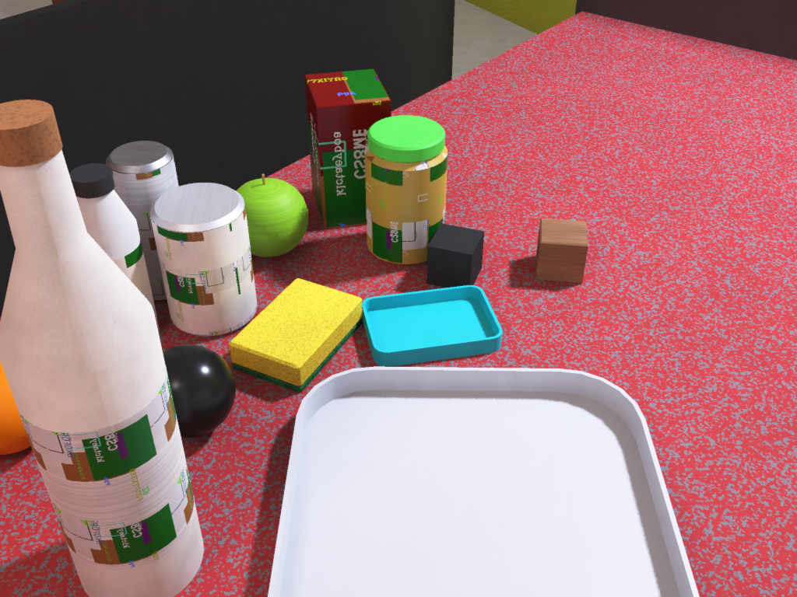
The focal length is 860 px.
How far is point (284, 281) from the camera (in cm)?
78.3
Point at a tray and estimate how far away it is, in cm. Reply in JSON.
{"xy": [430, 326], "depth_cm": 72.5}
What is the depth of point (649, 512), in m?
0.567
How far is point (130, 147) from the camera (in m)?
0.704
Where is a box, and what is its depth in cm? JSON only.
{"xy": [342, 141], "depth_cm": 80.1}
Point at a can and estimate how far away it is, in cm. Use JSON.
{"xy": [205, 258], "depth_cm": 66.8}
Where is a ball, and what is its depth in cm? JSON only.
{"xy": [199, 388], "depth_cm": 58.7}
